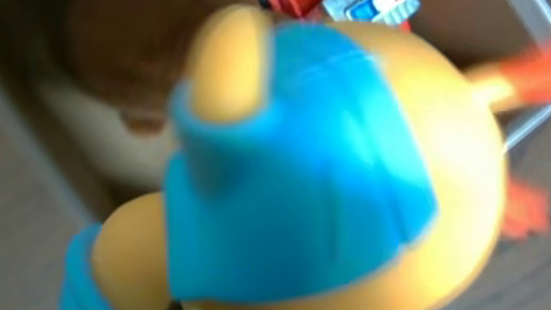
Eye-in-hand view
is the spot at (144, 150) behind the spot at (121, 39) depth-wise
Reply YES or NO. YES
